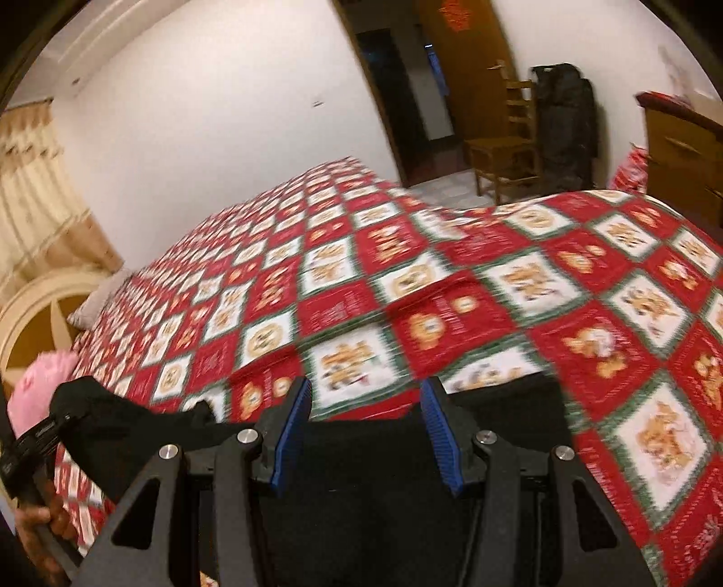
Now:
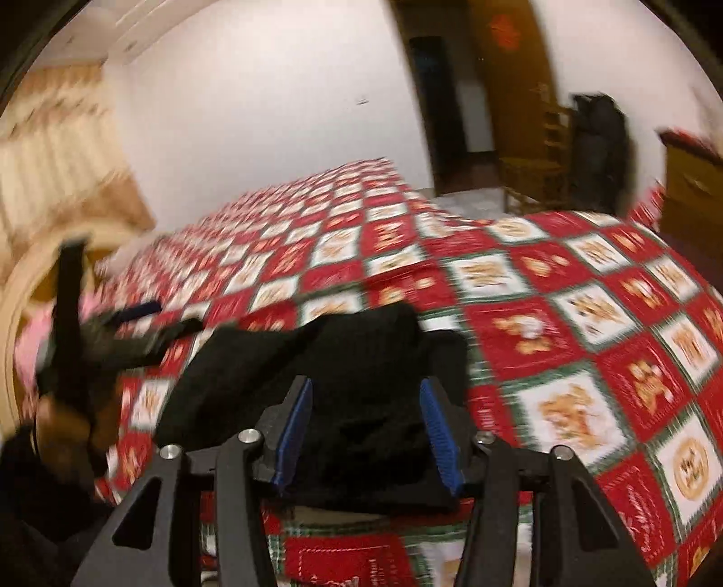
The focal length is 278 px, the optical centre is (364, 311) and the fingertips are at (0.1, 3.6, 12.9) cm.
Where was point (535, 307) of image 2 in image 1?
[597, 315]
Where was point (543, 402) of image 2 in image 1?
[640, 433]
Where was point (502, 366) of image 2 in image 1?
[593, 401]
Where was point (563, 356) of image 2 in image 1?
[641, 371]
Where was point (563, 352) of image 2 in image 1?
[639, 366]
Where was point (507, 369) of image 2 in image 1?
[599, 404]
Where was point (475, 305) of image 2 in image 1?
[537, 325]
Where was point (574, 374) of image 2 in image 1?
[655, 389]
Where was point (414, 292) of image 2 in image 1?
[456, 318]
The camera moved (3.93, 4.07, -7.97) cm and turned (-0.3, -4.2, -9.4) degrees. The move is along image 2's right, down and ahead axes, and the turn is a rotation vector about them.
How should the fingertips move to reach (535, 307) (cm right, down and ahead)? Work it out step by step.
In image 1: (597, 315)
Lens distortion: too large to triangulate
Depth: about 24.4 cm
Right of the camera: about 17.4 cm
Down from the camera: about -0.3 cm
From the fingertips = (right, down, depth) - fingertips = (17.4, -0.3, 24.4) - (0.1, 3.6, 12.9) = (17.3, -3.9, 11.5) cm
Between the fingers? no
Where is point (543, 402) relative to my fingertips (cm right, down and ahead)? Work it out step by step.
In image 1: (640, 433)
Lens distortion: too large to triangulate
Depth: about 16.5 cm
Right of the camera: about 13.1 cm
Down from the camera: about 6.7 cm
From the fingertips = (right, down, depth) - fingertips = (13.1, 6.7, 16.5) - (0.1, 3.6, 12.9) = (13.0, 3.1, 3.6) cm
Between the fingers? no
